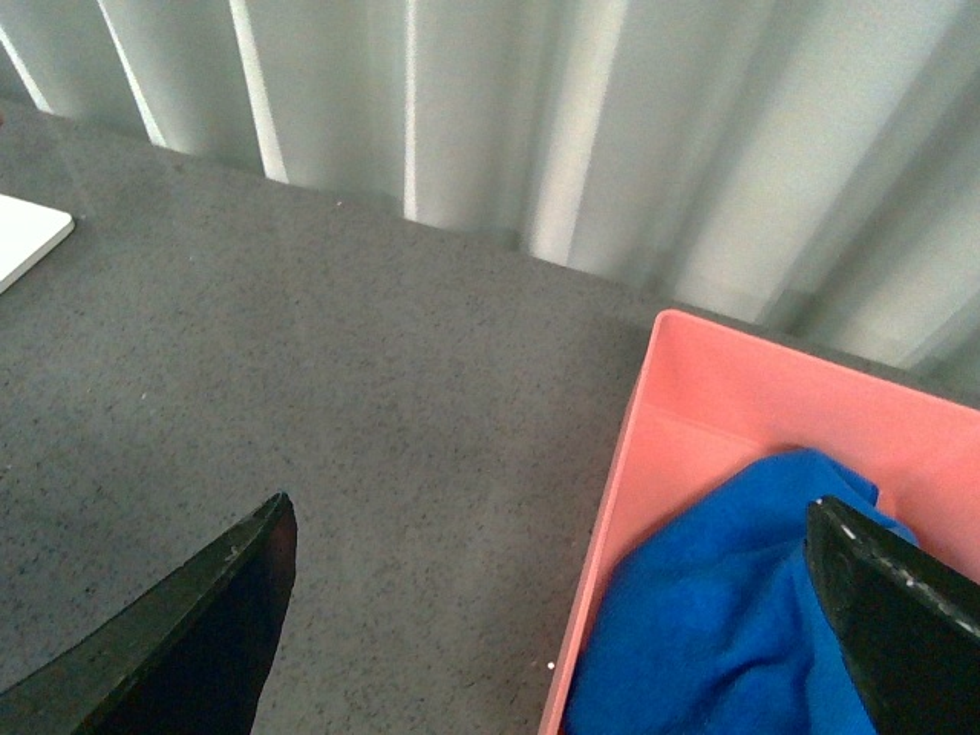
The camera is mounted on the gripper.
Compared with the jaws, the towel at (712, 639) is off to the right.
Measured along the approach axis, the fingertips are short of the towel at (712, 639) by 159 mm.
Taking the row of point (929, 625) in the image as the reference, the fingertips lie above it.
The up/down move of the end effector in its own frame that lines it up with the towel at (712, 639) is 249 mm down.
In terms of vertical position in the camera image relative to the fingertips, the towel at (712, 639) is further down.
